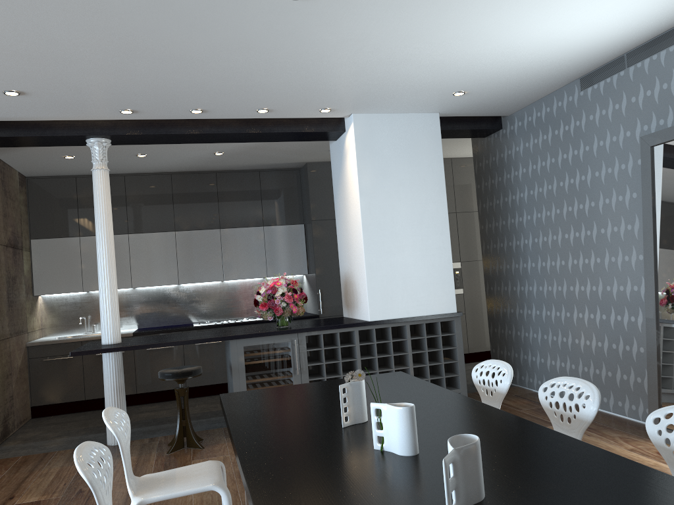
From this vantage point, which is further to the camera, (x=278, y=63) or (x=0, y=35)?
(x=278, y=63)

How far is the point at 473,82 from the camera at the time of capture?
511 cm

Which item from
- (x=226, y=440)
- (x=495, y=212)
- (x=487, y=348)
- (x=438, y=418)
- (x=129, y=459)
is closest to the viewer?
(x=438, y=418)

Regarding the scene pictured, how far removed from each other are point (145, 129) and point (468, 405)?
4.17m

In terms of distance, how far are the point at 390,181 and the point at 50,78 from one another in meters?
3.12

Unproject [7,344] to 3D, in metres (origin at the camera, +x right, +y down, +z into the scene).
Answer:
(-3.53, 0.98, 6.26)

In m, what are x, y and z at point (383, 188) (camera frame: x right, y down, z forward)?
(0.46, -0.64, 5.82)

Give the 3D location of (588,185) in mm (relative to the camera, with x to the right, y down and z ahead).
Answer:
(2241, -602, 5210)

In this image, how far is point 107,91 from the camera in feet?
15.1

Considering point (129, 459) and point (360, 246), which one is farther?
point (360, 246)

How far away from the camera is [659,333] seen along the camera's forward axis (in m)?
4.35

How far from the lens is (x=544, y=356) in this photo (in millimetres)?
6045

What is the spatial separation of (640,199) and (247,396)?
341 cm

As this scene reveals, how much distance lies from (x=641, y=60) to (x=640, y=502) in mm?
3985

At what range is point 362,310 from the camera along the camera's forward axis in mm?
5888

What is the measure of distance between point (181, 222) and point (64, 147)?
2.03m

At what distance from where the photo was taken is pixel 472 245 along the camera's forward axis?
8.51 metres

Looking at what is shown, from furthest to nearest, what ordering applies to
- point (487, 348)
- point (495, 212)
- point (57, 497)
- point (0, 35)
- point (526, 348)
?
1. point (487, 348)
2. point (495, 212)
3. point (526, 348)
4. point (57, 497)
5. point (0, 35)

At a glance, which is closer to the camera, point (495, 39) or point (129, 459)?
point (129, 459)

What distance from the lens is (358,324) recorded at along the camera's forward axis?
18.6 ft

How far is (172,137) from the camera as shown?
18.9 feet

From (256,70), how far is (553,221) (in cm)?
322

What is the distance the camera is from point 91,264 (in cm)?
760
